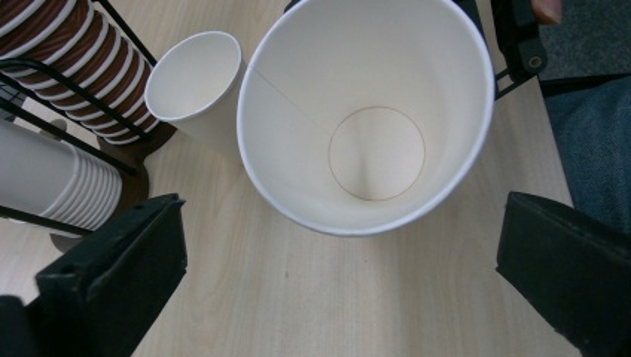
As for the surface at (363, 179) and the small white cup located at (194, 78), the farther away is the small white cup located at (194, 78).
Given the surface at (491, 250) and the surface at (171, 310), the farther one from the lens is the surface at (171, 310).
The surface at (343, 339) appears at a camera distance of 206 mm.
